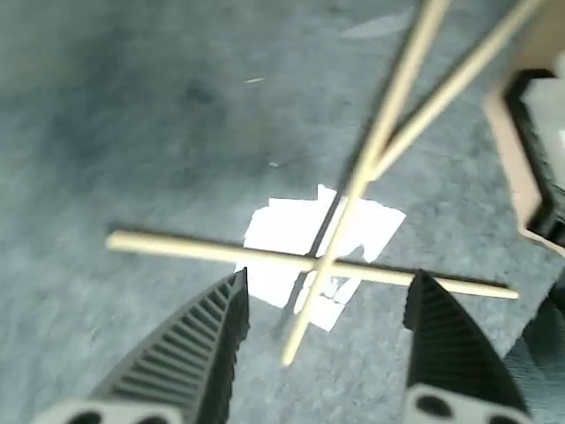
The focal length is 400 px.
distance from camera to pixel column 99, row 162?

It's about 152mm away.

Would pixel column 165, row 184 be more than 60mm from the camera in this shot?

Yes.

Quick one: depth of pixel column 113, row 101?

Looks like 146mm.

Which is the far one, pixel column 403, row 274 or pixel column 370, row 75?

Farther: pixel column 403, row 274

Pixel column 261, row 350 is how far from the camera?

Estimated at 188mm.

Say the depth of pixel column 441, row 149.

172mm, roughly.

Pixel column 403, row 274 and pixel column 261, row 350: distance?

approx 75mm

